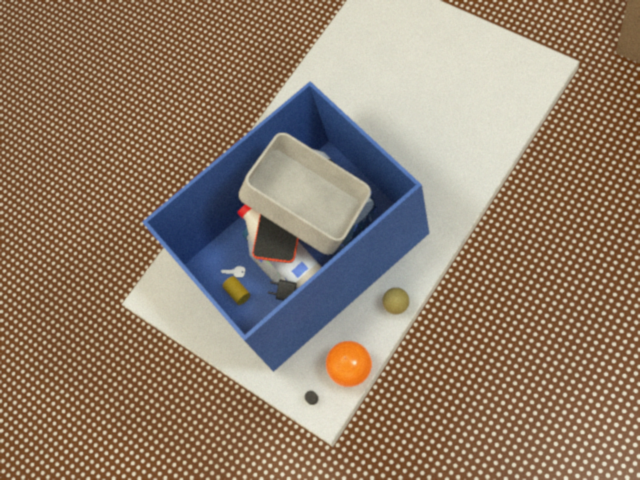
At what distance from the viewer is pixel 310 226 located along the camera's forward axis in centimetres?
148.8

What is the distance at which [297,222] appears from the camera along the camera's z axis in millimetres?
1496

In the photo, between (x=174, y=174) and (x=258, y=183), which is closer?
(x=258, y=183)

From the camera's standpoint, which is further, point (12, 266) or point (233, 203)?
point (12, 266)

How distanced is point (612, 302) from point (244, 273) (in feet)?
3.845

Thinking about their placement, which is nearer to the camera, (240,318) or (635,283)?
(240,318)

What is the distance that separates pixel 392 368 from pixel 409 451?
23.1 cm

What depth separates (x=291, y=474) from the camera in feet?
7.885

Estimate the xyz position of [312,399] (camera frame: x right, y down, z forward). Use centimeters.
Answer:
(-1.4, 29.0, 161.4)

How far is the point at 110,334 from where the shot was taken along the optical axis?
2.650 metres

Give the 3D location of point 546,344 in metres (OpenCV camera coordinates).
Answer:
(0.616, 0.284, 2.415)

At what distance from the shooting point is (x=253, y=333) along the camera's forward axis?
1.470 m

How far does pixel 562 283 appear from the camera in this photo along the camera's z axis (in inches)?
97.27

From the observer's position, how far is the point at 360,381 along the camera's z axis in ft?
5.198

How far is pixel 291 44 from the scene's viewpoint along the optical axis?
2928mm

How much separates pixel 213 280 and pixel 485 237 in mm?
1063

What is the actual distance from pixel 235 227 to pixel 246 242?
4.2 cm
